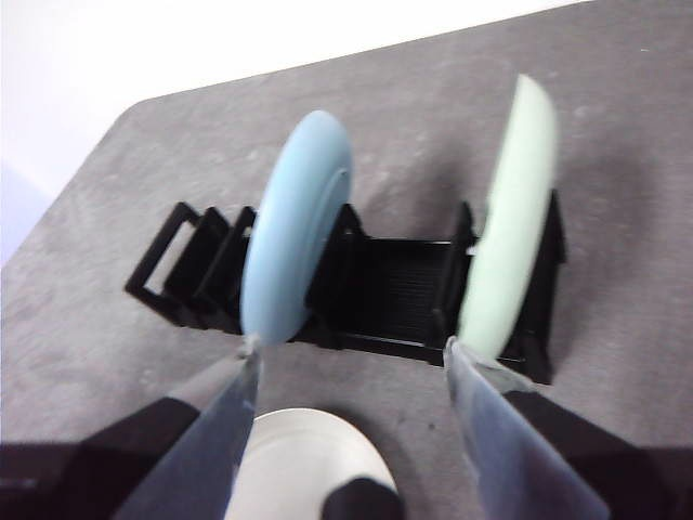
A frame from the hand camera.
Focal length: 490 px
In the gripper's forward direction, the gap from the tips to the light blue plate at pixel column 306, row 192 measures 8 inches.
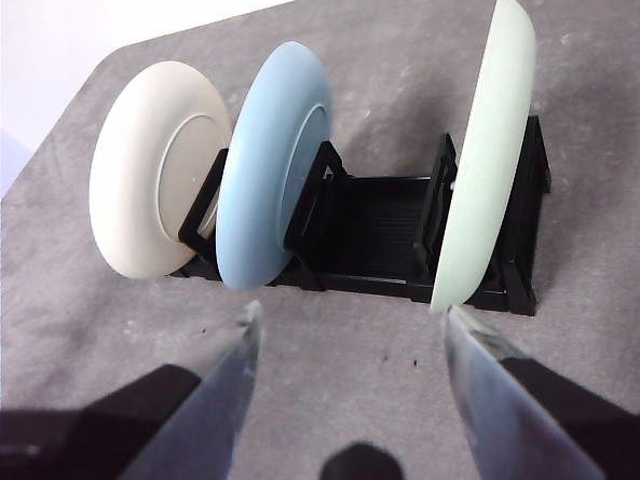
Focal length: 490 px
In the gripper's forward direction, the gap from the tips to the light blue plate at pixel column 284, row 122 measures 8 inches.
